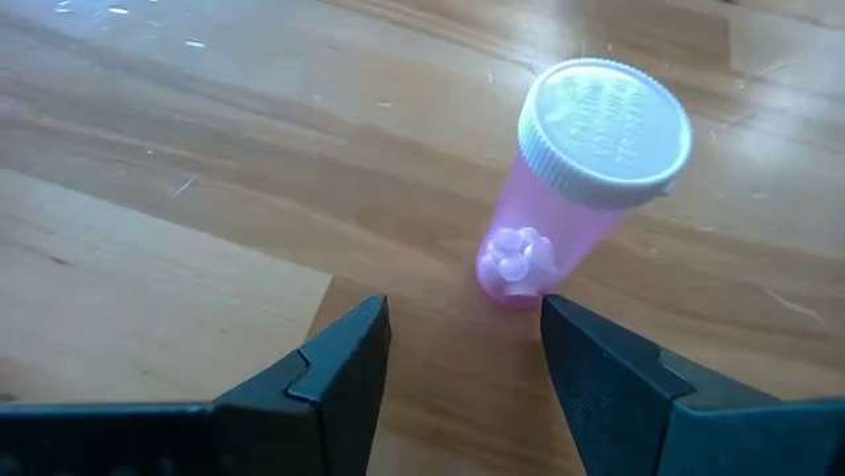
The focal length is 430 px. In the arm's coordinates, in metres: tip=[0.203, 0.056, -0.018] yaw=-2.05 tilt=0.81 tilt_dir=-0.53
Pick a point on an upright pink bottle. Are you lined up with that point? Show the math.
Upright pink bottle: at (531, 259)
Where the gripper would land if lowered straight down: (471, 315)
Offset right in the picture ≈ 0.011 m
Offset up in the picture ≈ 0.006 m
Picture right, in the arm's axes = (cos(yaw), sin(yaw)) = (cos(-2.05), sin(-2.05)) = (-0.461, -0.887)
Picture up, in the arm's axes = (-sin(yaw), cos(yaw)) = (0.887, -0.461)
Move = offset right × picture right + offset up × picture up = 0.011 × (-0.461, -0.887) + 0.006 × (0.887, -0.461) = (0.000, -0.013) m
Goal = tip + move = (0.203, 0.056) + (0.000, -0.013) = (0.203, 0.043) m
Distance to move = √(0.000² + (-0.013)²) = 0.013 m
Lined up (within 0.02 m)? 0.013 < 0.02, so yes
